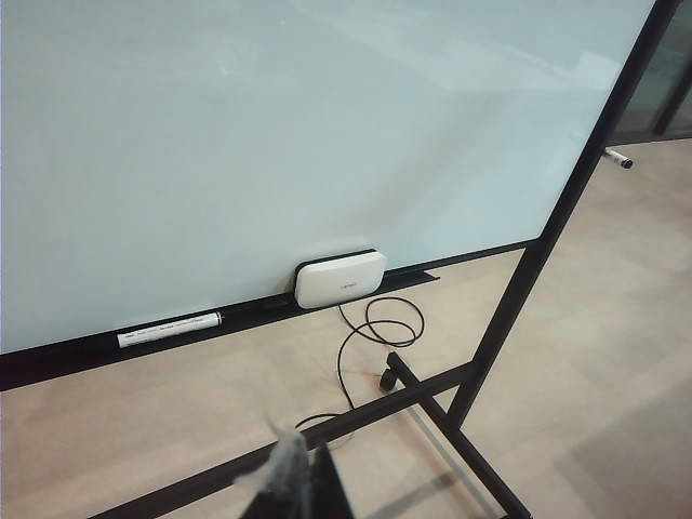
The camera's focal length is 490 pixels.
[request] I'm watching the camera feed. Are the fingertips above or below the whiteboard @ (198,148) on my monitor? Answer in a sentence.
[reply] In the image, the fingertips are below the whiteboard @ (198,148).
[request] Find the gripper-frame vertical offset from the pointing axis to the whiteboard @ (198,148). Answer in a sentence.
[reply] Go 5.1 centimetres down.
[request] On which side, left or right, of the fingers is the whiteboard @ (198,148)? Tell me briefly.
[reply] Confirmed: left.
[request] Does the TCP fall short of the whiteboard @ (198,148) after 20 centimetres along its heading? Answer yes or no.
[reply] Yes.
